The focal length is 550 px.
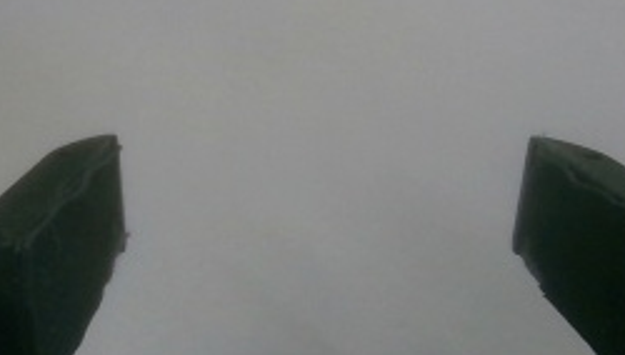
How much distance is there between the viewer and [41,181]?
3.04 inches

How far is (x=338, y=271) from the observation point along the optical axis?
19.1cm

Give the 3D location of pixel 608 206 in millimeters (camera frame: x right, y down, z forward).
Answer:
(41, 4, 80)

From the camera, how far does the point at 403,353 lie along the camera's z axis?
0.569ft

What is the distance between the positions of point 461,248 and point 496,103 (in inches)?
3.18

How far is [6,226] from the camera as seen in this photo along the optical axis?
6.6 cm

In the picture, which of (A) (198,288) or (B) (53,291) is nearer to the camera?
(B) (53,291)

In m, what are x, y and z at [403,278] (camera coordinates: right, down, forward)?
(0.030, 0.034, 0.189)

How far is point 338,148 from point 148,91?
0.309ft

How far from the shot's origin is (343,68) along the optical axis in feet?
0.856

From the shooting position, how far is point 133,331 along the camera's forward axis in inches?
6.87

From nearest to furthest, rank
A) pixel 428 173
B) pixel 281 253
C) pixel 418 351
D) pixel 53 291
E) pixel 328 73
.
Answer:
pixel 53 291
pixel 418 351
pixel 281 253
pixel 428 173
pixel 328 73

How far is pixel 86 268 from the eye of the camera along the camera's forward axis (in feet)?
0.262

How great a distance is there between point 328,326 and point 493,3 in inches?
8.23

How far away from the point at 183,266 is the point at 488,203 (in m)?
0.115

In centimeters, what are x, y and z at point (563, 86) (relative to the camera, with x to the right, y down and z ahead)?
(11.5, -4.2, 25.5)

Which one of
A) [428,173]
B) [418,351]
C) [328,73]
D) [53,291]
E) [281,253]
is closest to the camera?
[53,291]

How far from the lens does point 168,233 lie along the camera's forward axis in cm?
19.8

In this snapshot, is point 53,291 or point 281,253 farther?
point 281,253

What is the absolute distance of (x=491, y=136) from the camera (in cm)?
23.3

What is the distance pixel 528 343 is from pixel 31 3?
0.297 m

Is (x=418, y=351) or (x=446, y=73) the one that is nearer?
(x=418, y=351)
